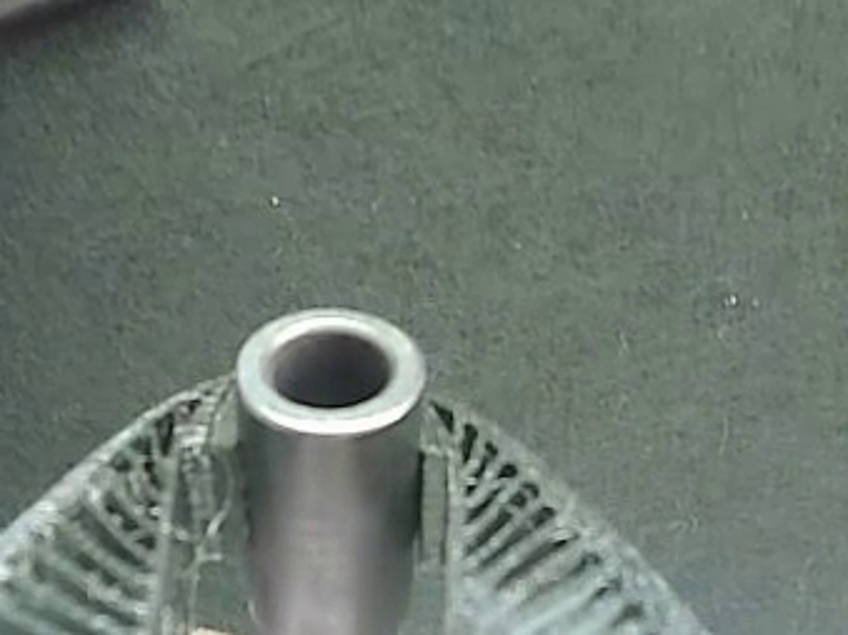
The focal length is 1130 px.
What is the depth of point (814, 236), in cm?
26.9
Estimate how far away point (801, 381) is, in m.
0.268
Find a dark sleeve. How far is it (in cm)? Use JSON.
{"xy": [331, 463], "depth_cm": 12.0}
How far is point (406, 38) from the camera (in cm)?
26.3
